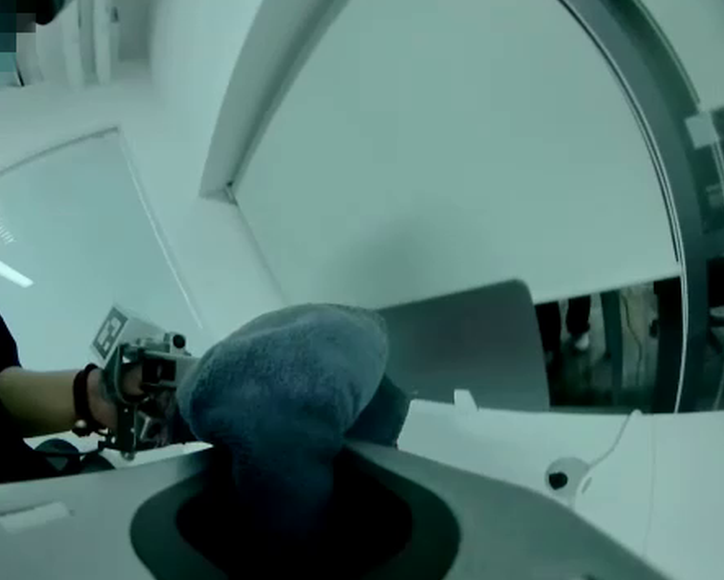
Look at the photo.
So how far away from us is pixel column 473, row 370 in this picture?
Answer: Pixel column 473, row 370 sits about 16.8 inches away.
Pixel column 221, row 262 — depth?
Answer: About 36.2 inches.
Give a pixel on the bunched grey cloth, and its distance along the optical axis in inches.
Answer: column 281, row 368, 3.2 inches
